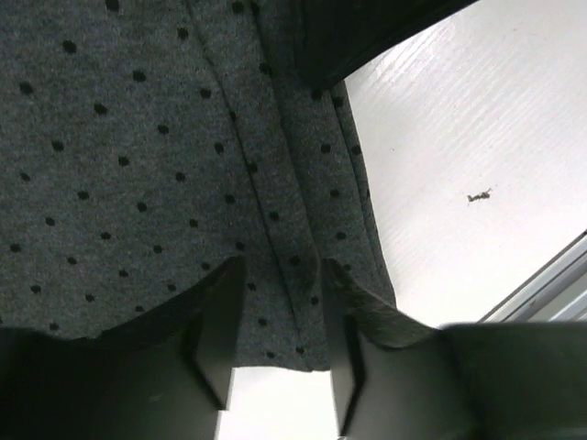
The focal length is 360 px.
<question>Judging from the image, how far is point (256, 88) from point (86, 21) (cm)?</question>
<answer>6 cm</answer>
<question>Judging from the image, how far is point (244, 326) from point (478, 318) (cm)?</question>
<answer>15 cm</answer>
<question>Judging from the image, how far is point (281, 219) from point (176, 235) (cm)?</question>
<answer>5 cm</answer>
<question>Depth-wise, which is further back, point (71, 294) or point (256, 88)?</question>
<answer>point (71, 294)</answer>
